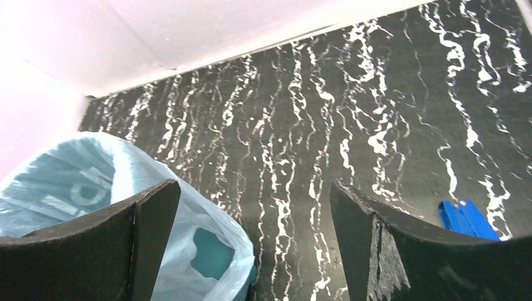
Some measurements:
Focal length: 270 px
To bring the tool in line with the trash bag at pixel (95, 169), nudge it left.
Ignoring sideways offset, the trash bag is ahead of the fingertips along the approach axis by 11.6 cm.
